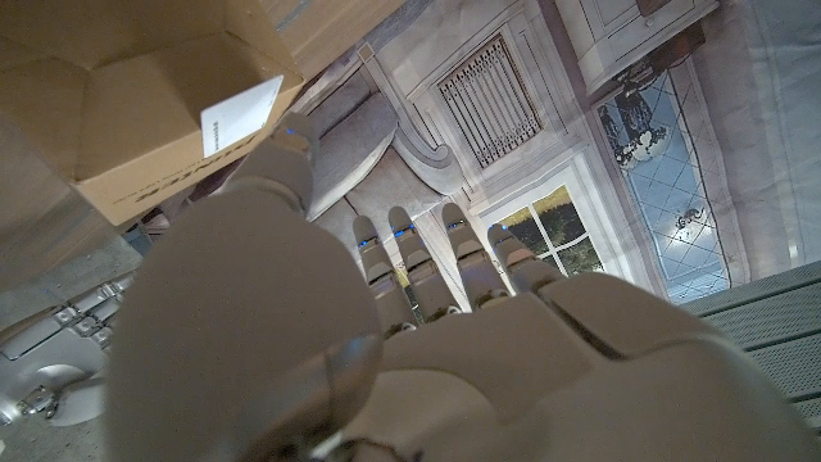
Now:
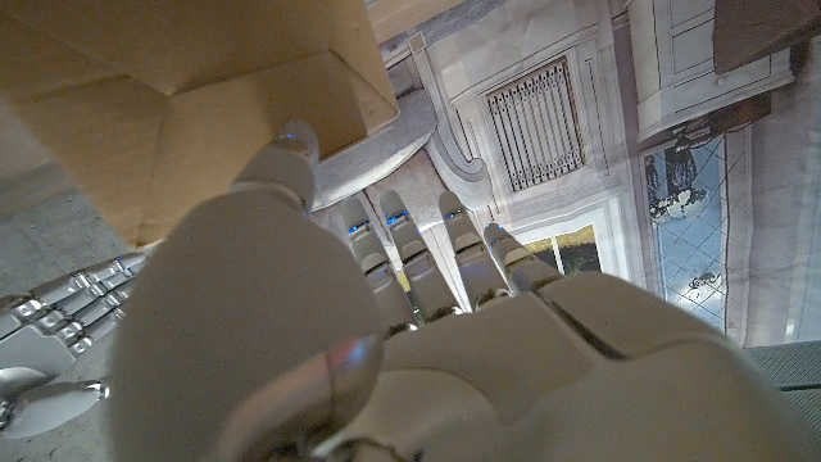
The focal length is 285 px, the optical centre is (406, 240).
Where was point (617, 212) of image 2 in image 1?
[585, 167]
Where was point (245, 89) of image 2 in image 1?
[152, 63]
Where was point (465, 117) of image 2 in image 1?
[422, 109]
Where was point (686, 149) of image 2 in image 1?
[635, 92]
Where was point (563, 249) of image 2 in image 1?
[542, 215]
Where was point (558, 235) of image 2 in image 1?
[534, 202]
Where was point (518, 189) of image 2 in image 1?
[486, 165]
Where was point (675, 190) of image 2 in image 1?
[635, 134]
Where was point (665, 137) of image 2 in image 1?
[612, 86]
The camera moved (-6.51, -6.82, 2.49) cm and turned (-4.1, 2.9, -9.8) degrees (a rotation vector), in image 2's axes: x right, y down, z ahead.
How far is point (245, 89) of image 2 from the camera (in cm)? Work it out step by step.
Match in image 1: (152, 63)
Lens distortion: small, but non-square pixels can throw off triangulation
Depth by eye ~ 12.4 cm
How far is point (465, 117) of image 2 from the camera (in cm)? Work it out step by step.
Match in image 1: (422, 109)
Lens distortion: small, but non-square pixels can throw off triangulation
Depth by eye ~ 56.1 cm
